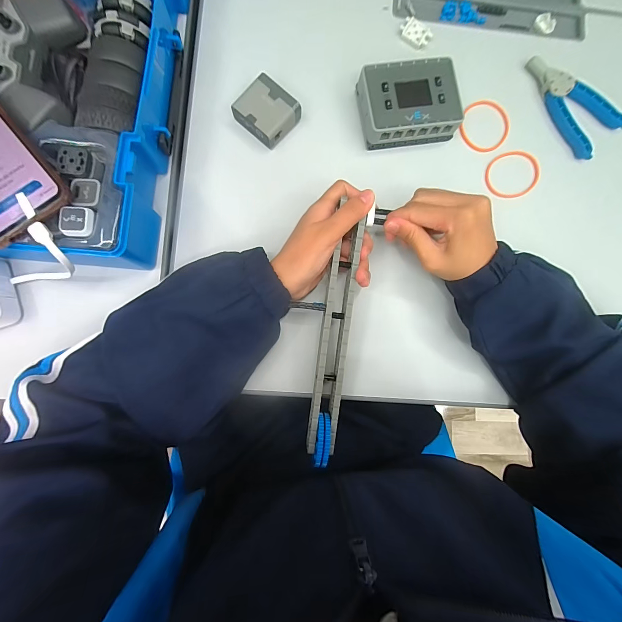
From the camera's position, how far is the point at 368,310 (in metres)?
0.330

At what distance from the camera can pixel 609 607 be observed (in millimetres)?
166

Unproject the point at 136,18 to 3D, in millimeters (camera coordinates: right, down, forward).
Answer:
(-157, -263, 270)

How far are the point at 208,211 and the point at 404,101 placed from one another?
0.238 m

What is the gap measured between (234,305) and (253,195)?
147 millimetres

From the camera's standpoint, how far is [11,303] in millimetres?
288

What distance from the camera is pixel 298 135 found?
0.338 metres

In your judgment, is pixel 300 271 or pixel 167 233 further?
pixel 167 233

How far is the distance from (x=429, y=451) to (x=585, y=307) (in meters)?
0.284

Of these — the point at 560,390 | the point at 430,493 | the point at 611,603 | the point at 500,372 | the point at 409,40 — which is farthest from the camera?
the point at 409,40

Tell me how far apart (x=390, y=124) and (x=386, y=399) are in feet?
0.950

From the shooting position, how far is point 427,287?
33.3 cm

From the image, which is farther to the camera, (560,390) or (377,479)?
(560,390)

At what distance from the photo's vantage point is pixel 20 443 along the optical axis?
210 mm

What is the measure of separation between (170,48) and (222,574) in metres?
0.439

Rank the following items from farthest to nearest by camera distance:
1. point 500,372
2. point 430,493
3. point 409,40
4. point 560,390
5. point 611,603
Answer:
point 409,40, point 500,372, point 560,390, point 430,493, point 611,603

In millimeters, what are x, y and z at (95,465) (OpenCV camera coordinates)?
(-155, 112, 217)

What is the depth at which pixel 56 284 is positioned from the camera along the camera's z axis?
0.991ft

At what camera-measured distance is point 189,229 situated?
32.4 centimetres

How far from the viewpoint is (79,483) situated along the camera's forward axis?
20.2 centimetres

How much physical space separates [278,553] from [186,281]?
22.9 centimetres

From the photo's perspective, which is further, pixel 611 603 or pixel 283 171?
pixel 283 171

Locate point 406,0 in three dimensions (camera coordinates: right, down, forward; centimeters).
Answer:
(11.5, -37.2, 36.1)
